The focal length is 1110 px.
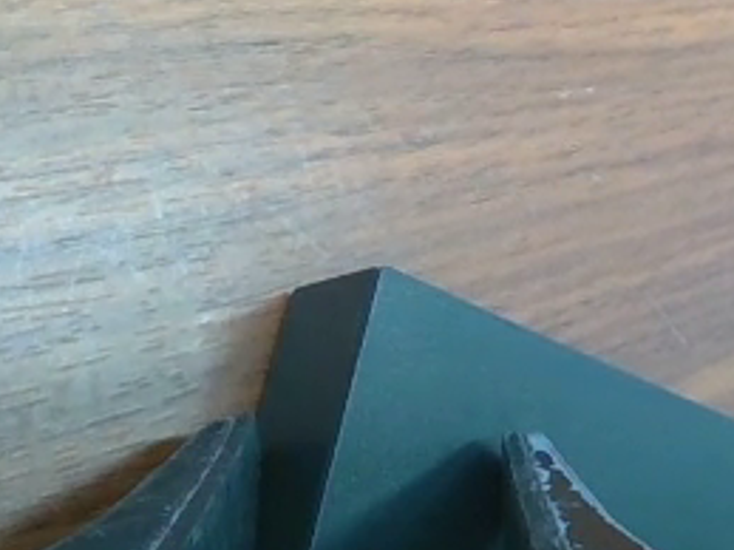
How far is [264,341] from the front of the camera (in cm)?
16.2

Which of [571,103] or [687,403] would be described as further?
[571,103]

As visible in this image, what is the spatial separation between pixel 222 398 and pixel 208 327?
1.0 cm

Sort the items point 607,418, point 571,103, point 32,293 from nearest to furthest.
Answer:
point 32,293 < point 607,418 < point 571,103

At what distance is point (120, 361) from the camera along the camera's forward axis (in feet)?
0.494

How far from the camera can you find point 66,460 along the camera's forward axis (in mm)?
145

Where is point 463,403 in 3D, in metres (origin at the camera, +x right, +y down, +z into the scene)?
(0.014, 0.019, 0.159)

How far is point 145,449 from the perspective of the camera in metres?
0.151

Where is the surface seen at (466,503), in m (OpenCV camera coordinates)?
(0.014, 0.032, 0.156)

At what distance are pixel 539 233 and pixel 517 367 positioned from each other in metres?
0.034

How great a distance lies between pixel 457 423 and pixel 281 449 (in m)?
0.025

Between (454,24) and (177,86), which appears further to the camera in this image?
(454,24)

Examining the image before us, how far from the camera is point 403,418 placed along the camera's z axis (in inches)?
6.02

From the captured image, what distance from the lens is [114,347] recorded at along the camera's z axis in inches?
5.92

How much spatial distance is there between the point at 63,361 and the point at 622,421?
0.085 meters

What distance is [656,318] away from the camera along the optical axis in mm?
204

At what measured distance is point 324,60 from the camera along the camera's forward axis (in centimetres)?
17.4
